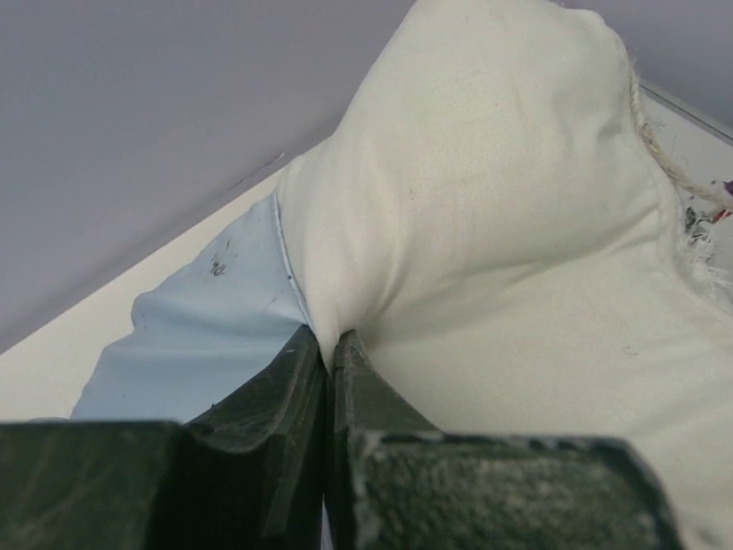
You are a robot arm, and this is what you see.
Q1. How much more distant from the viewpoint is the pillow located at column 506, row 229 than the point at column 351, row 352? Report lengths in cm. A rough figure will do. Leave out the unit.
A1. 4

Q2. What's the as-the-crow-flies distance from the point at column 391, row 331 to the pillow located at column 506, row 229? Report lengths in cm. A rough figure will do. Leave out the unit.
A2. 5

Q3. Distance of the point at column 34, row 229 from the lens? Report lengths in cm. A rough figure will do. Leave out the unit.
A3. 57

Q4. Not the pixel distance, the real one: how far is the point at column 418, row 306 from the point at column 34, row 229? Report lengths in cm. A rough figure will do. Leave out the unit.
A4. 59

